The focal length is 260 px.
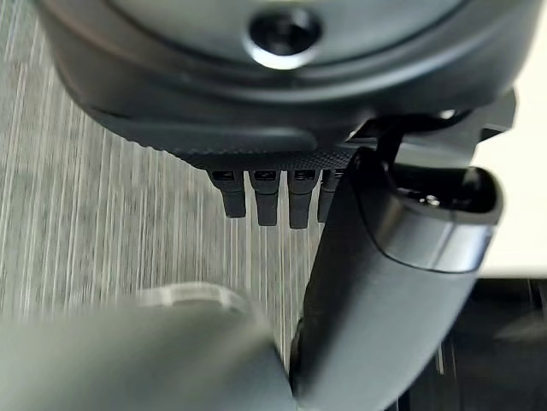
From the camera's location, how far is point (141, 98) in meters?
0.05

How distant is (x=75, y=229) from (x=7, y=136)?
0.22 m

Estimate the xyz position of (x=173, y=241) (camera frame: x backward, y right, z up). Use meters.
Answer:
(-0.549, -0.241, -0.054)

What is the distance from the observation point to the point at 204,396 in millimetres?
80

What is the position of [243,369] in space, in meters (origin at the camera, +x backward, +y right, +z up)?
(-0.090, -0.015, -0.053)

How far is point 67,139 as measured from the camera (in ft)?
1.69

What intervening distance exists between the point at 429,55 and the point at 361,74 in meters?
0.01

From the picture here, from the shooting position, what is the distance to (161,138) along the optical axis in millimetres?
63

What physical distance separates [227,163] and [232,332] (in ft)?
0.22

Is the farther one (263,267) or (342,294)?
(263,267)

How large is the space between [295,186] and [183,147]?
0.07 meters

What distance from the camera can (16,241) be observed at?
18.25 inches

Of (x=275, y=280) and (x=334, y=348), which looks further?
(x=275, y=280)

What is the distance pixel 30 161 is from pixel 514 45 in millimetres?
698

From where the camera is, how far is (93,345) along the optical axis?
0.318 feet

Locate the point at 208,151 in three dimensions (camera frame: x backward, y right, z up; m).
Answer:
(-0.072, -0.022, 0.018)

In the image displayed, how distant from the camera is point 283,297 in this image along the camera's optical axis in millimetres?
609

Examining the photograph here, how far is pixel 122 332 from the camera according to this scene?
104mm

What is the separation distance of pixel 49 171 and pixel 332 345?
64.8cm

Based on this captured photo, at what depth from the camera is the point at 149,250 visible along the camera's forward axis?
53.2cm

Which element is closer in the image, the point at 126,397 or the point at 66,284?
the point at 126,397

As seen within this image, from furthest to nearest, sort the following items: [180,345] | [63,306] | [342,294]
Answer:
[63,306], [180,345], [342,294]

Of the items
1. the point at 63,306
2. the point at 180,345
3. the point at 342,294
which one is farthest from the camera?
the point at 63,306
